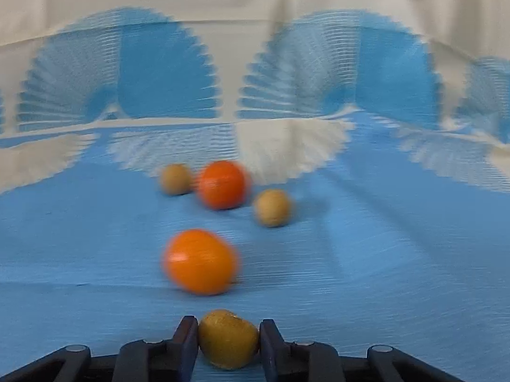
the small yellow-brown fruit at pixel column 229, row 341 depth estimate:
12.8 cm.
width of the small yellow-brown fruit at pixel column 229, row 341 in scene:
2.4 cm.
